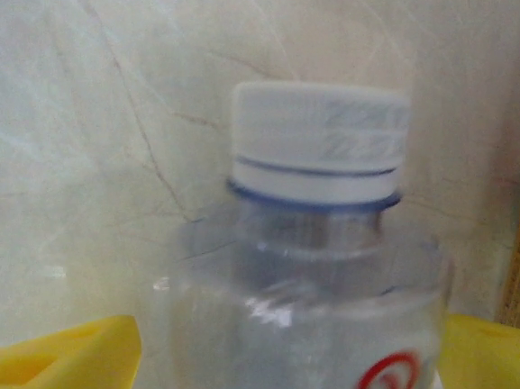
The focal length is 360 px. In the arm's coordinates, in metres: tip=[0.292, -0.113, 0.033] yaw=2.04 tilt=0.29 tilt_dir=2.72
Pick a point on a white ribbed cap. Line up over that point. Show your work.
White ribbed cap: pixel (313, 144)
Where the gripper would land: (286, 333)
Offset right in the image ≈ 0.007 m
Offset up in the image ≈ 0.049 m
Image right, in the arm's axes = (cos(yaw), sin(yaw)) = (cos(2.04), sin(2.04)) = (-0.452, 0.892)
Image up, in the arm's axes = (-sin(yaw), cos(yaw)) = (-0.892, -0.452)
Move = offset right × image right + offset up × image up = 0.007 × (-0.452, 0.892) + 0.049 × (-0.892, -0.452) = (-0.047, -0.016) m
Goal = tip + move = (0.292, -0.113) + (-0.047, -0.016) = (0.245, -0.129) m
Distance to move = √((-0.047)² + (-0.016)²) = 0.050 m
Lined up before the move (within 0.02 m)? 0.050 ≥ 0.02, so no
